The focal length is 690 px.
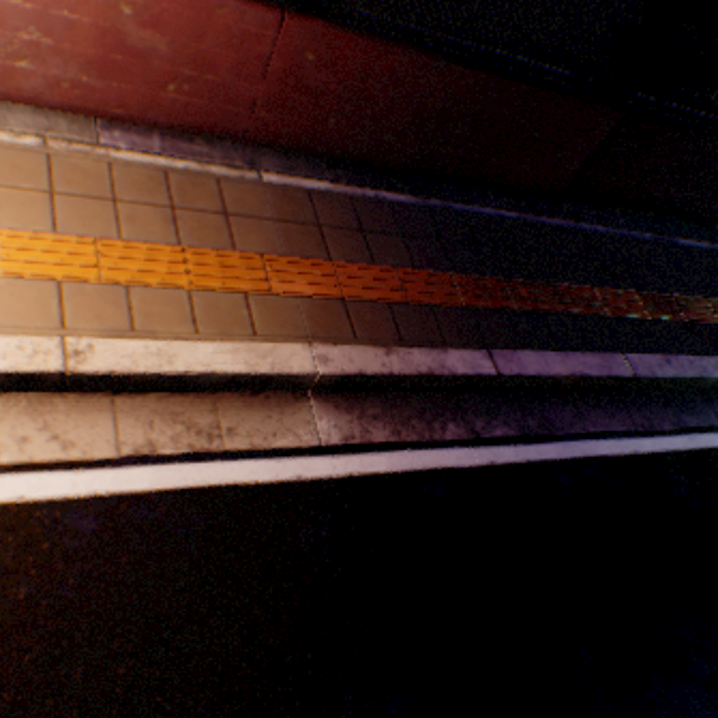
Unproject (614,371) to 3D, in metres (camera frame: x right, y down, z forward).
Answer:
(2.01, 0.11, 5.34)

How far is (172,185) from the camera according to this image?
4.60 metres

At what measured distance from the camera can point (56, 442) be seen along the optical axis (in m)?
3.46

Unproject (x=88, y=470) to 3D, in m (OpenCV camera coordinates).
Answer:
(-1.35, 0.57, 3.45)

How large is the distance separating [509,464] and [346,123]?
8.95ft

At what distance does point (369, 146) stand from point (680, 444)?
3.44m

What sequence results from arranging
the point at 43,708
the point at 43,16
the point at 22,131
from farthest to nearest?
the point at 22,131, the point at 43,16, the point at 43,708

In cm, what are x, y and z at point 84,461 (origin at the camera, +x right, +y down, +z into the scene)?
(-137, 53, 347)

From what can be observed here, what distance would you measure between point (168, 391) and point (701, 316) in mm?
5039

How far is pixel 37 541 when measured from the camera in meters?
3.15

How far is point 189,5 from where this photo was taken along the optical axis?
419cm

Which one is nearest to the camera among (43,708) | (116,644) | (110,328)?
(43,708)

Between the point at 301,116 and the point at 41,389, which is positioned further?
the point at 301,116

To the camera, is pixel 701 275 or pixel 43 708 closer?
pixel 43 708

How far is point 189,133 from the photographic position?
4893 millimetres

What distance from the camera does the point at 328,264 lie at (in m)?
4.73

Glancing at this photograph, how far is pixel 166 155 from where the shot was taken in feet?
15.5

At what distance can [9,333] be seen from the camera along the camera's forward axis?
3499 millimetres

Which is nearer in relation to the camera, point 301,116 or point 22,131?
point 22,131

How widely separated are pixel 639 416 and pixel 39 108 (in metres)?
4.82

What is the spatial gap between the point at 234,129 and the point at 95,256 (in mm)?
1531

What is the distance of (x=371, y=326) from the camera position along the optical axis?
15.0 ft

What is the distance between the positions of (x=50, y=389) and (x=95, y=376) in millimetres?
235
